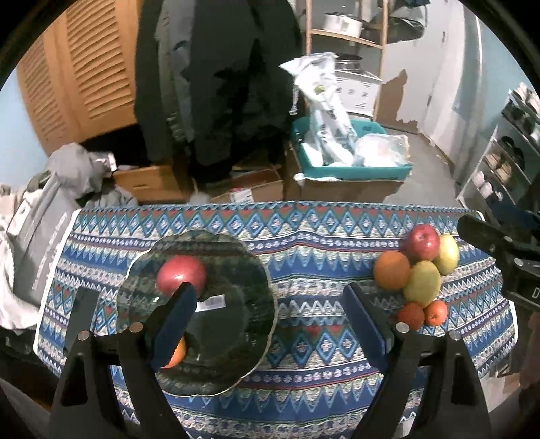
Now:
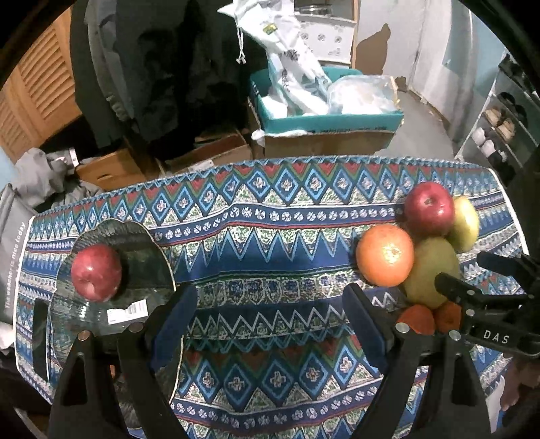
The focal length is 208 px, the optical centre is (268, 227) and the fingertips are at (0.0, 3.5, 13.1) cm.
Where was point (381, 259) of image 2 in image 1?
[389, 273]
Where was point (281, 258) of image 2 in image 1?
[327, 268]
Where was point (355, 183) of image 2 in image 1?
[373, 223]
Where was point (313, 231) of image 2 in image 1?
[346, 253]
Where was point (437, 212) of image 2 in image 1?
[427, 244]
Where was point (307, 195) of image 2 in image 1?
[343, 229]
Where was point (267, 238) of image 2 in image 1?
[319, 255]
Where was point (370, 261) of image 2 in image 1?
[382, 274]
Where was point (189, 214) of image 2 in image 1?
[260, 234]
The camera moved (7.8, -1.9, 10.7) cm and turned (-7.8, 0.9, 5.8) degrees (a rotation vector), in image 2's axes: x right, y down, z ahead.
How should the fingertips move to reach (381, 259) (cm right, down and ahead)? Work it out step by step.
Match in image 1: (389, 273)
Lens distortion: too large to triangulate
Estimated depth ≈ 16.7 cm
Right of the camera ≈ 10.2 cm
Down from the camera ≈ 2.9 cm
From the fingertips = (right, down, depth) - fingertips = (10.2, 2.9, 16.7) - (0.0, 3.5, 13.1) = (10.2, -0.6, 3.6) cm
Would the fingertips close on that exact spot? no
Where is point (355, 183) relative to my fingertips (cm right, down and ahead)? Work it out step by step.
Match in image 1: (373, 223)
Lens distortion: too large to triangulate
Estimated depth ≈ 24.9 cm
Right of the camera ≈ 11.3 cm
Down from the camera ≈ -5.8 cm
From the fingertips = (right, down, depth) - fingertips = (11.3, -5.8, 24.9) - (0.0, 3.5, 13.1) = (11.3, -9.3, 11.8) cm
Would the fingertips close on that exact spot? no
